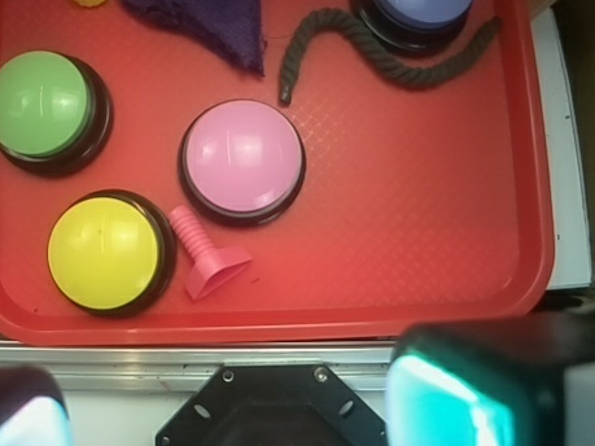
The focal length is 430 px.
Scanning the photo from top to bottom, do you reach the rag before the pink button at (244, 161)?
yes
Which direction, right or left, in the image should the rag be carried to place it onto the green button at (42, 108)?
left
Would turning the camera left swing it toward or away from the tray at (411, 248)?
away from
Suppose I rotate this shot 90° counterclockwise to make it portrait. Will the pink button at (244, 161) sit higher or lower in the frame than the green button at (42, 108)?
higher
If the arm picks up the yellow button at (103, 253) and sets it down on the pink bolt at (205, 257), is its sideways motion in the image leftward?
no
